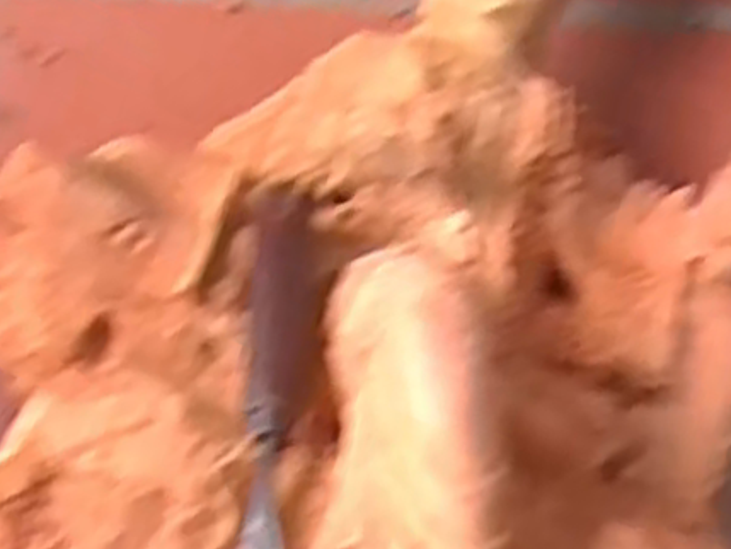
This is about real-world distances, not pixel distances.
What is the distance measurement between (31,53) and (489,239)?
305 mm

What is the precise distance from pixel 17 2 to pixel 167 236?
0.282 metres

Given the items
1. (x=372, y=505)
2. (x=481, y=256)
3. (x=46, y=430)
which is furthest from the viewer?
(x=481, y=256)

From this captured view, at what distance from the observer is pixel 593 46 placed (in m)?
0.668

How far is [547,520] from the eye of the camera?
0.422 metres

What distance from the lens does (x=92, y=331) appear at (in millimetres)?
449

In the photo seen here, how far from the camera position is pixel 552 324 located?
49.6cm

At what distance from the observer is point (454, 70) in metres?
0.534

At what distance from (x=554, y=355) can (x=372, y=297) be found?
0.093 m

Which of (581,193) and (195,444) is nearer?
(195,444)

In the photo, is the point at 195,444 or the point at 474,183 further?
the point at 474,183

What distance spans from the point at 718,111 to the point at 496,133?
188mm

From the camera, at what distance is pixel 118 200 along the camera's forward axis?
17.88 inches

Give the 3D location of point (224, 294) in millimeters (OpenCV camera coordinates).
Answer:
(-54, 7, 464)

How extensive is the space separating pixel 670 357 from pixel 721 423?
0.033 metres

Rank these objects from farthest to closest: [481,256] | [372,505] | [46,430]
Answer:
[481,256]
[46,430]
[372,505]

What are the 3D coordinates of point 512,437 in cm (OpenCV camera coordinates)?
(5.1, 5.7, 42.2)

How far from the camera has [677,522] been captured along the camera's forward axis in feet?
1.538

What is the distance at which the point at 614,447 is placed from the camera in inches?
18.57

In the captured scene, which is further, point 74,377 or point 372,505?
point 74,377

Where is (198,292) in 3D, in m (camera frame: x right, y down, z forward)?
(-0.063, 0.007, 0.459)

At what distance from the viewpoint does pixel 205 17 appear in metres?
0.675

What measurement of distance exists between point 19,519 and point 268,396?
9.3 cm
